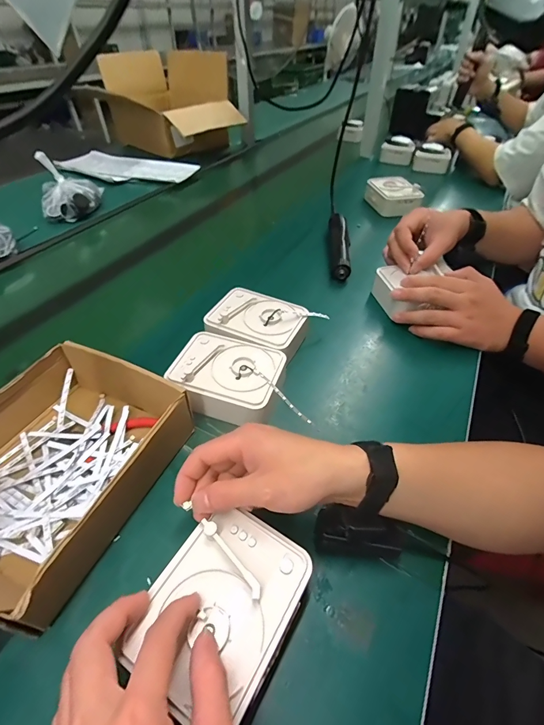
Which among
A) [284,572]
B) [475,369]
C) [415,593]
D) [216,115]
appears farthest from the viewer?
[216,115]

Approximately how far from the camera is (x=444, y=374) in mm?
475

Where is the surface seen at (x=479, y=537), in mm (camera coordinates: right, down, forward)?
(181, 153, 307)

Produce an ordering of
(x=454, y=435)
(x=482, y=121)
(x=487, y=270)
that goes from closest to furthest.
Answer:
(x=454, y=435)
(x=487, y=270)
(x=482, y=121)

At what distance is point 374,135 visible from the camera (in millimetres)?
1098

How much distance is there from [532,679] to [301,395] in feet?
1.184

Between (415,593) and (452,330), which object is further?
(452,330)

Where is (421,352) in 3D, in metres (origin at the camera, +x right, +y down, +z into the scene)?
(0.216, -0.015, 0.507)

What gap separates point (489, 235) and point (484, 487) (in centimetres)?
58.8

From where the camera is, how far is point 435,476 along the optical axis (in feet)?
0.997

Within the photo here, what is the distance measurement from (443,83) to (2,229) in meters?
2.089

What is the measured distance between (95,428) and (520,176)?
114.6 cm

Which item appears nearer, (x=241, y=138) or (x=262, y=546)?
(x=262, y=546)

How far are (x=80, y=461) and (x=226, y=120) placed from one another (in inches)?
46.42

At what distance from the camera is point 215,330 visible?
0.471 metres

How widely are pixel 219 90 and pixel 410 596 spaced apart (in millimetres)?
1540

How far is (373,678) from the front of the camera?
0.260 m

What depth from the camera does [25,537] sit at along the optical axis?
31.3 cm

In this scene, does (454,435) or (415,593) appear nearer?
(415,593)

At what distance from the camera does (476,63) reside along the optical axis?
1.027 m

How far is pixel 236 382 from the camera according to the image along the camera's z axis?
403 millimetres

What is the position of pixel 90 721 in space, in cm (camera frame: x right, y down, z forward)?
(-9.1, 18.0, 17.7)

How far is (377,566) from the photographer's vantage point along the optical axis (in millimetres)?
315
